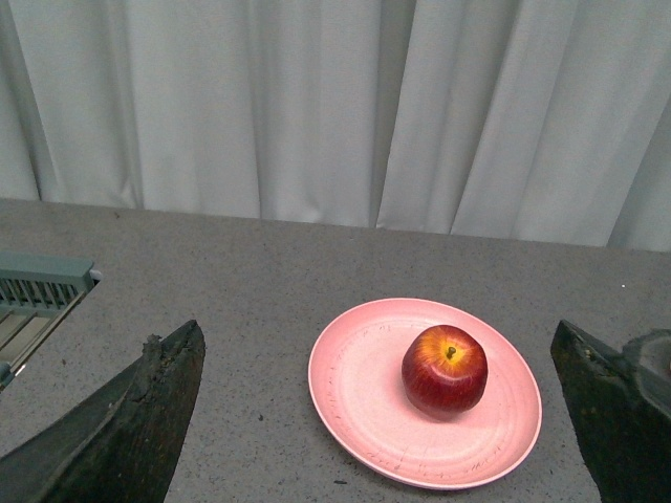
From the fingertips, how far forward (along the gripper axis) is the apple at (444, 369) (millimeters)?
190
distance left right from fingers to the apple at (444, 369) (millimeters)? Use signs: + is right.
+86
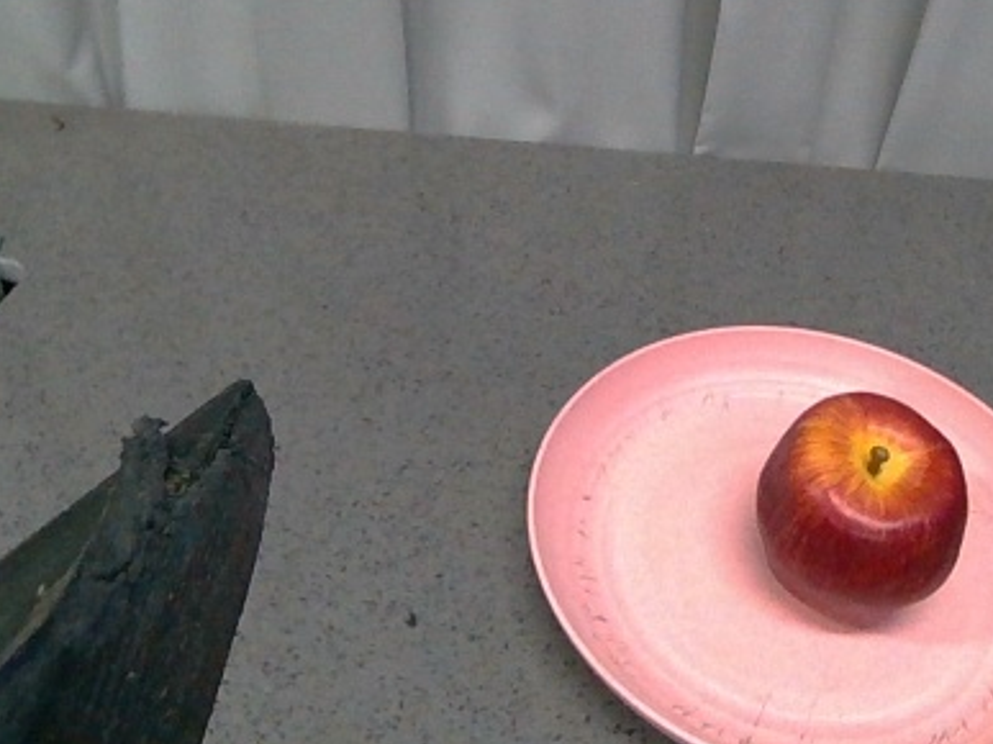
From the fingertips, how far forward (along the gripper axis) is the apple at (863, 493) (millimeters)?
192
distance left right from fingers to the apple at (863, 493) (millimeters)? Positive means right.
+89
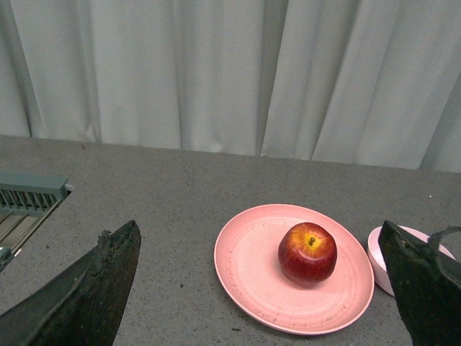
From the fingertips, how far forward (along the gripper axis) is the apple at (307, 250) (millimeters)?
195
distance left right from fingers to the apple at (307, 250) (millimeters)? Count right as positive.
+91
